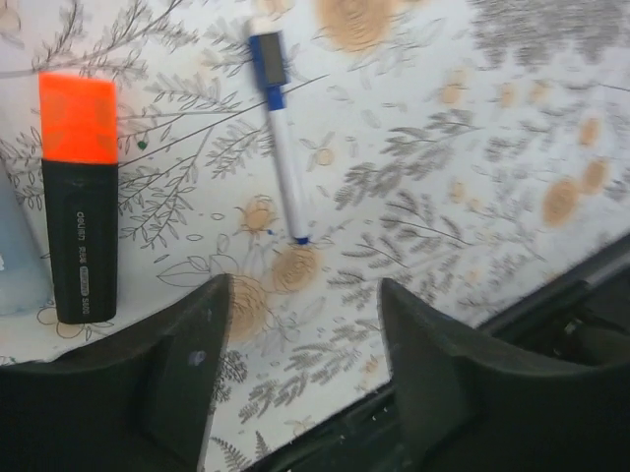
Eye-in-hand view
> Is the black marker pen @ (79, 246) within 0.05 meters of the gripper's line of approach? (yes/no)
no
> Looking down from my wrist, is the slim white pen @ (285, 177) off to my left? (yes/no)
yes
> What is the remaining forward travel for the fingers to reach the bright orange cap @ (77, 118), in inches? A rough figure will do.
2 inches or so.
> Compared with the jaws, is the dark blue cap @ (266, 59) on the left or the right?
I'd say left.
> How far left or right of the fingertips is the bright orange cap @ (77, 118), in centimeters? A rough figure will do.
Just about 9 centimeters left.
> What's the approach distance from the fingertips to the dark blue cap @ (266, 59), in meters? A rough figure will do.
Looks like 0.09 meters.
